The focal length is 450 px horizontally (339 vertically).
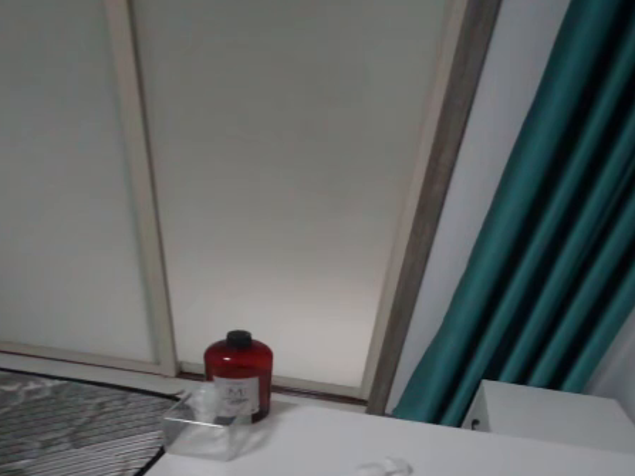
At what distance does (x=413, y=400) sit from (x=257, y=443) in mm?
1017

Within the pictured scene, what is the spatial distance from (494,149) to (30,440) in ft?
3.78

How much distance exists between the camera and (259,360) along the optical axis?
1.651 feet

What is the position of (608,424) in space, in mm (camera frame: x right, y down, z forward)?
(764, 621, 941)

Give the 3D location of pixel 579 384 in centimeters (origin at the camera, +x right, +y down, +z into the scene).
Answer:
(77.8, 54.8, 113.3)

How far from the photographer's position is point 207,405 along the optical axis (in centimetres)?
44.5

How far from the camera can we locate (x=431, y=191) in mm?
1214

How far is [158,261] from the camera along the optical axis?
167.1cm

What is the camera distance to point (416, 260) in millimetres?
1286

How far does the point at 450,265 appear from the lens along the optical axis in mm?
1182

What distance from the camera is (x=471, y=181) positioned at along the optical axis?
113.2cm

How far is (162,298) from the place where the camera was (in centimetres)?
173.7

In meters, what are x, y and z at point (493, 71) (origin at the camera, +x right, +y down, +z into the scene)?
(0.383, -0.447, 1.090)

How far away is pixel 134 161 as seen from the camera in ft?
4.98

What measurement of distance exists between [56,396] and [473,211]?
1.02m

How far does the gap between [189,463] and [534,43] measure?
3.701 feet

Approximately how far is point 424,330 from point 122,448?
0.87 m
